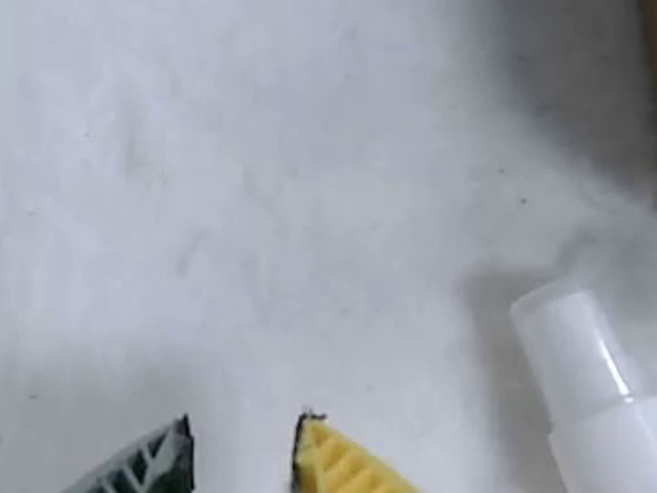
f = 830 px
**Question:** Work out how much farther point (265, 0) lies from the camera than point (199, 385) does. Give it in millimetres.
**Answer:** Around 30 millimetres, I think.

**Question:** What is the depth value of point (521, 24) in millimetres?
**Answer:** It's about 190 millimetres away.

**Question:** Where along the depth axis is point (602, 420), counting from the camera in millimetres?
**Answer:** It's 155 millimetres away.

